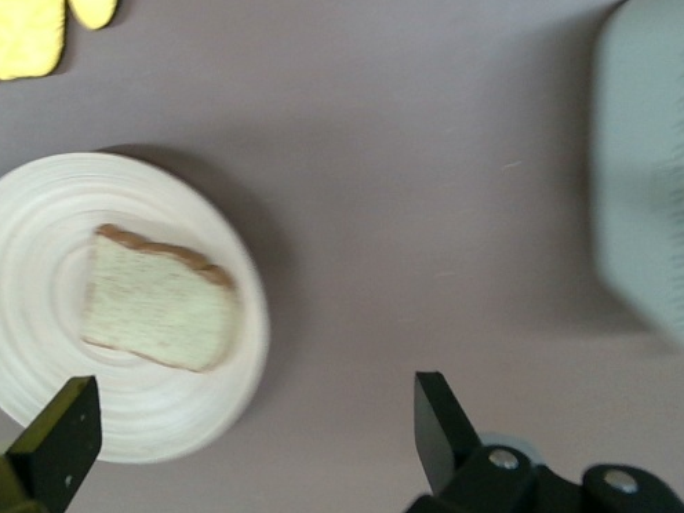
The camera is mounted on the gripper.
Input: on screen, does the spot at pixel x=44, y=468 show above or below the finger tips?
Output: below
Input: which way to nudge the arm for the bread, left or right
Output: left
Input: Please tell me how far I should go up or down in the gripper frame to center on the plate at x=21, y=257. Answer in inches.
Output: down: 1.6 inches
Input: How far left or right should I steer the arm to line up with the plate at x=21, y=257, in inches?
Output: left: 9.4 inches
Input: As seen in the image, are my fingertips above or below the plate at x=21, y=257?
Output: below
